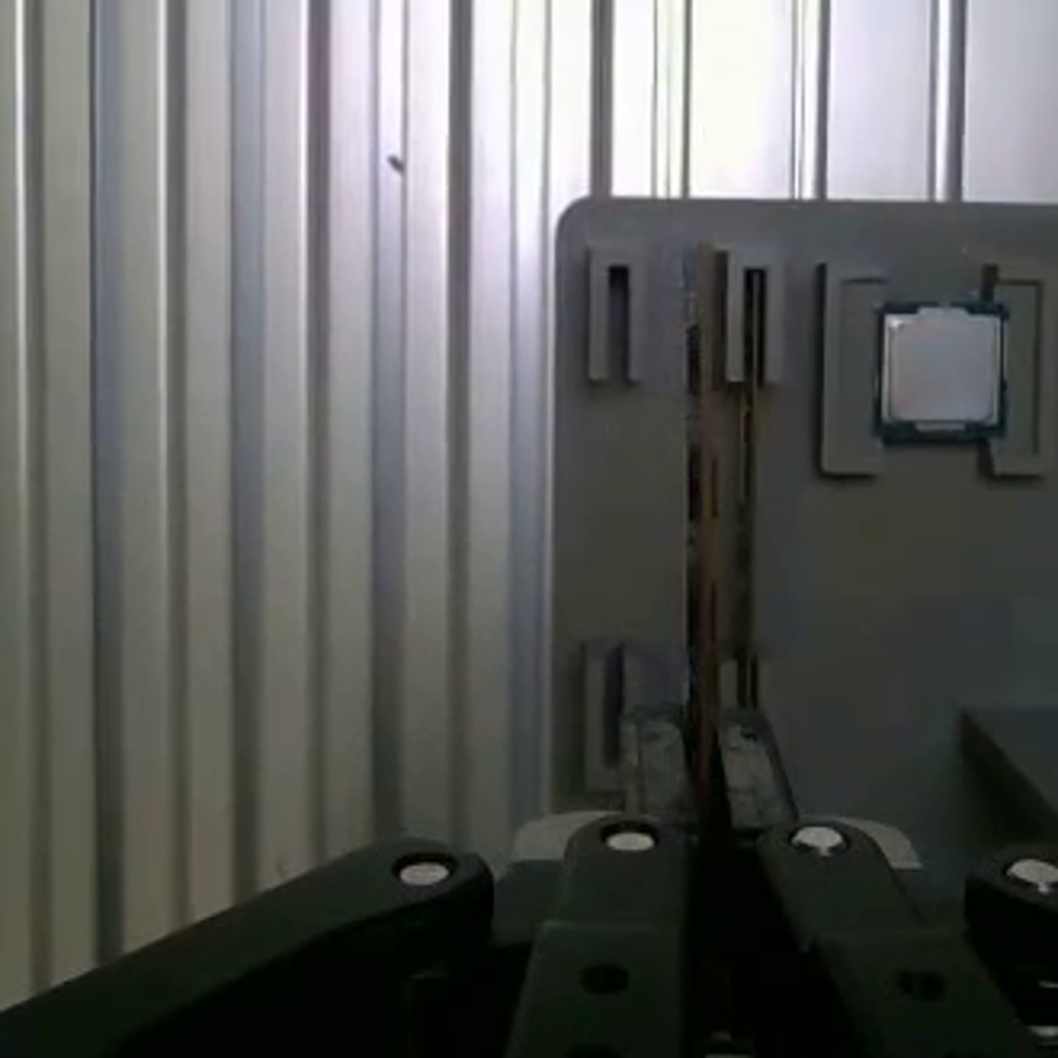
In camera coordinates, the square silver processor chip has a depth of 34.2 centimeters.
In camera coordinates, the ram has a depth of 35.2 centimeters.
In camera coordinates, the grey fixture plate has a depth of 35.7 centimeters.
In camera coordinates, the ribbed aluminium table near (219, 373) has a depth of 35.6 centimeters.
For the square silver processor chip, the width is 3.4 centimeters.
